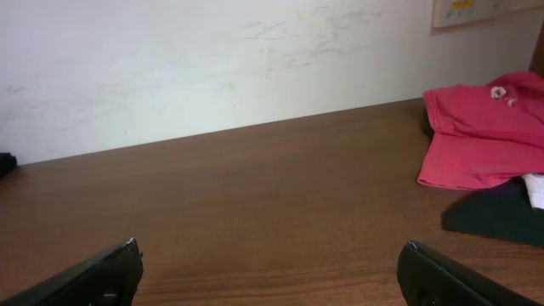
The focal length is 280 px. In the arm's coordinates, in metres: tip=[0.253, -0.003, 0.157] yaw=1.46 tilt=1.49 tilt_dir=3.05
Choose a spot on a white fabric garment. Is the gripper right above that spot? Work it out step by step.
White fabric garment: at (533, 178)
Going straight down, the gripper lands: below the image
Gap right in the image ≈ 0.276 m
Gap up in the image ≈ 0.192 m
Image right, in the arm's axes = (cos(yaw), sin(yaw)) = (cos(1.46), sin(1.46)) = (0.111, 0.994)
Image up, in the arm's axes = (-sin(yaw), cos(yaw)) = (-0.994, 0.111)
Move = gap right * image right + gap up * image up = 0.276 * (0.111, 0.994) + 0.192 * (-0.994, 0.111) = (-0.160, 0.296) m
New position = tip + move = (0.253, -0.003) + (-0.160, 0.296) = (0.093, 0.293) m
Length of the move = sqrt((-0.160)^2 + 0.296^2) = 0.336 m
Lined up (within 0.02 m)? 0.336 >= 0.02, so no
